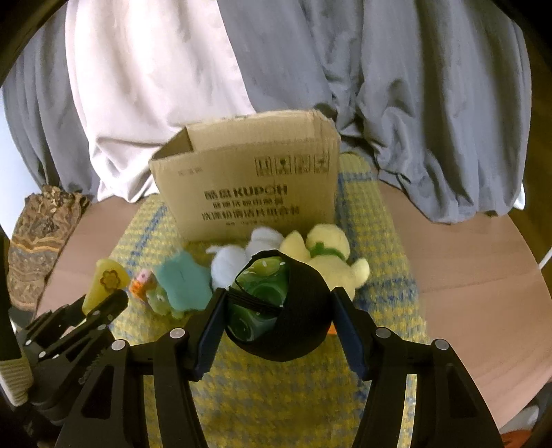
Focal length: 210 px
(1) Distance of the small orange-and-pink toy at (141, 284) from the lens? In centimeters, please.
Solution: 23.1 cm
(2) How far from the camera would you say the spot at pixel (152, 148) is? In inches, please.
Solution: 16.4 in
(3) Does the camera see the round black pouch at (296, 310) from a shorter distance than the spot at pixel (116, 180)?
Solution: Yes
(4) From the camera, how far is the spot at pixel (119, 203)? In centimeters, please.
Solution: 46.8 cm
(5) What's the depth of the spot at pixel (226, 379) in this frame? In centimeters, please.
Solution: 18.3 cm
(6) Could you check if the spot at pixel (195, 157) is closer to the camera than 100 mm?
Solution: No
